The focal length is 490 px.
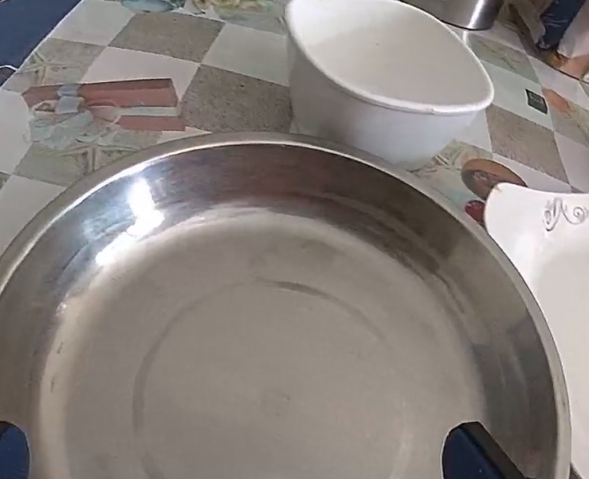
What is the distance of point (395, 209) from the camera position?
0.223 metres

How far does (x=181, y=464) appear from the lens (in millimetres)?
158

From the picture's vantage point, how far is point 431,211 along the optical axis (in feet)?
0.711

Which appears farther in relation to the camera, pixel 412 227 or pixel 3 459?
pixel 412 227

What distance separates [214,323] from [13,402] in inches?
3.36

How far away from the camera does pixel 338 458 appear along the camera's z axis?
0.171m

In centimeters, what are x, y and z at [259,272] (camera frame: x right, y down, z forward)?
(-1.5, 1.5, 21.2)

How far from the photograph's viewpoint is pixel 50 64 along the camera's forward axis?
10.62 inches

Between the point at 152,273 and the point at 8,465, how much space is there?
0.122 m

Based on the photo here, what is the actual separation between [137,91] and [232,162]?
101 mm

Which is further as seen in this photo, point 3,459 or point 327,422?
point 327,422

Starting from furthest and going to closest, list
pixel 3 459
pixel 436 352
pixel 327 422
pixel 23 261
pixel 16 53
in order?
pixel 16 53 > pixel 436 352 > pixel 327 422 > pixel 23 261 > pixel 3 459

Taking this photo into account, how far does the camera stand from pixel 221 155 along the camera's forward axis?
208 millimetres

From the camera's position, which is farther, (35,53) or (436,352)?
(35,53)

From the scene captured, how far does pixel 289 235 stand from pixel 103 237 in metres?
0.085

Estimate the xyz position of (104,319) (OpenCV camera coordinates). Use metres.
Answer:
(-0.076, 0.032, 0.184)

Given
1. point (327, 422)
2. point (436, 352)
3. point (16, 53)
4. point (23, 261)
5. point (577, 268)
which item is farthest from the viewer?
point (16, 53)

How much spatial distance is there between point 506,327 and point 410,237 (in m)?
0.061

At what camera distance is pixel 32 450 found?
145 millimetres

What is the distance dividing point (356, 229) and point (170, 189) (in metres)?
0.089

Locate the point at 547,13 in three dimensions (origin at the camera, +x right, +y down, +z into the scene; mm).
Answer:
(245, -217, 384)

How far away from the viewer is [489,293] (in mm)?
204

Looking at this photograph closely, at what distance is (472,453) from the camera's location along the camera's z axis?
9.2cm
